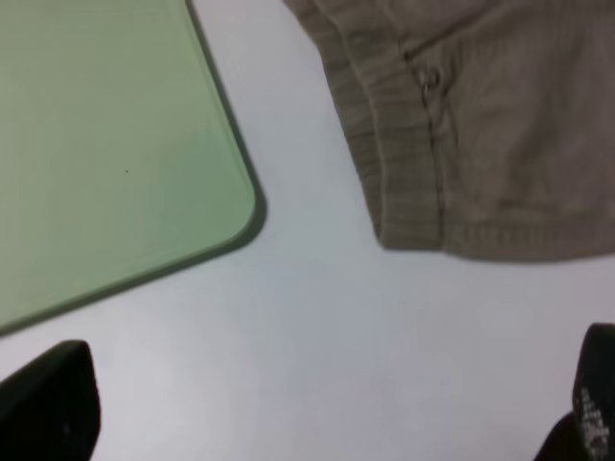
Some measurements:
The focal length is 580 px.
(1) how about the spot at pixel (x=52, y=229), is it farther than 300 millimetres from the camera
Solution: Yes.
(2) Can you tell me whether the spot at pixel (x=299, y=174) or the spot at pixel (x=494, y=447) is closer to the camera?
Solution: The spot at pixel (x=494, y=447).
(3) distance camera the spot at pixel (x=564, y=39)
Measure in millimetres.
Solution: 445 millimetres.
